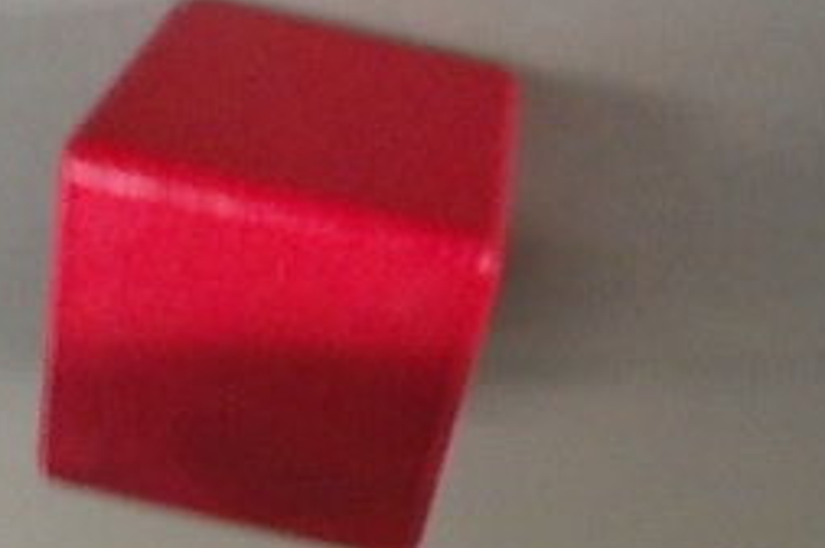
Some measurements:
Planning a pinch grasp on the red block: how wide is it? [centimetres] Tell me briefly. The real-world width of the red block is close to 5.2 centimetres.
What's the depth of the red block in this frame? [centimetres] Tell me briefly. The estimated depth of the red block from the camera is 14.8 centimetres.
